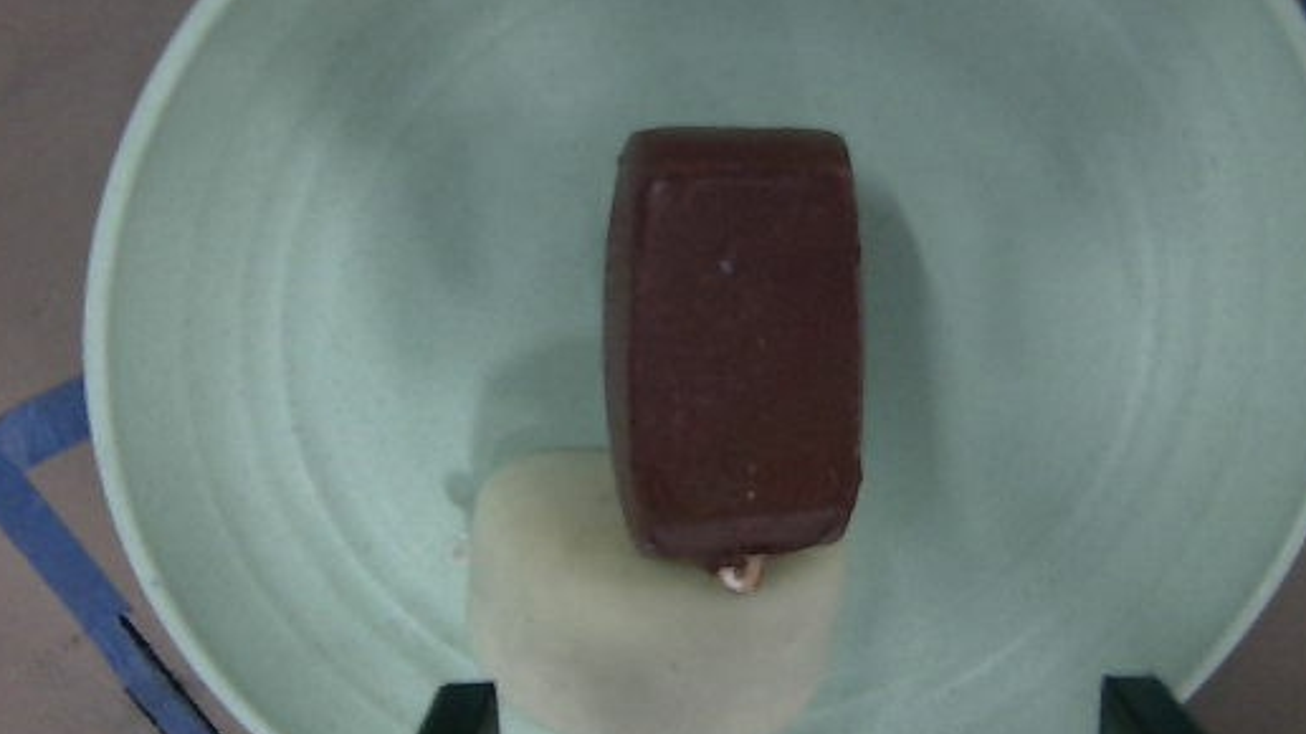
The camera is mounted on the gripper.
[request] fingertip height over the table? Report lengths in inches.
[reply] The drop is 2.4 inches.
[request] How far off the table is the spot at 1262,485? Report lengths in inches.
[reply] Its height is 0.8 inches.
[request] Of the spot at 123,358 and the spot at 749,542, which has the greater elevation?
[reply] The spot at 749,542 is higher.
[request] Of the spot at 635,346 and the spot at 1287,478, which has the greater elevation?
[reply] The spot at 635,346 is higher.
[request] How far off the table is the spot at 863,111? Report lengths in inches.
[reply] It's 0.0 inches up.
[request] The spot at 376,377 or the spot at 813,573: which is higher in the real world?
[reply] It's the spot at 813,573.
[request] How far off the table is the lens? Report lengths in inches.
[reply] The camera is at 7.4 inches.
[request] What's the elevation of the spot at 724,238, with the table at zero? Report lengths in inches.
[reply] It's 1.7 inches up.
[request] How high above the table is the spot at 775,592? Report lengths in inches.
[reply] Its height is 1.6 inches.
